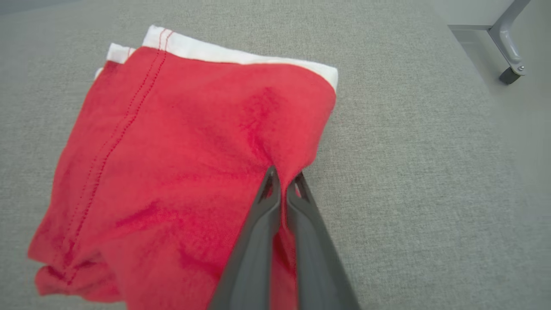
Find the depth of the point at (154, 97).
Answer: ~13.0 centimeters
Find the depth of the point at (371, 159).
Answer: ~16.2 centimeters
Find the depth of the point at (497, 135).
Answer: ~17.6 centimeters
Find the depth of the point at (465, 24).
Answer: ~66.3 centimeters
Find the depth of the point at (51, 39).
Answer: ~22.9 centimeters
